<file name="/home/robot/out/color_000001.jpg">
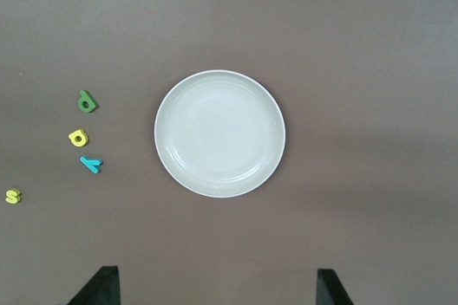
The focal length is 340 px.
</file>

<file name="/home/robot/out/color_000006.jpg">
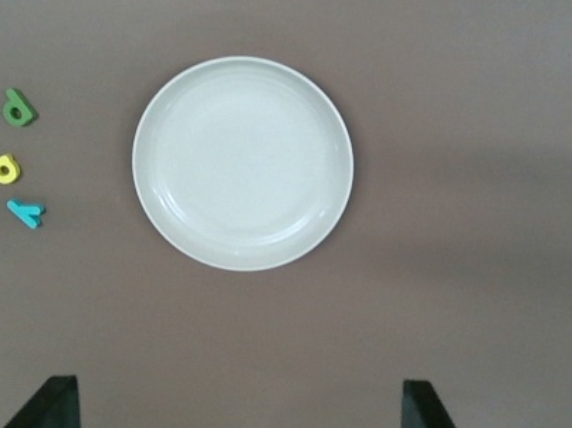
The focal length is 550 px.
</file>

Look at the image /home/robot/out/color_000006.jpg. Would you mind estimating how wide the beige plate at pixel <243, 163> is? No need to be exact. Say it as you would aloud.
twenty centimetres

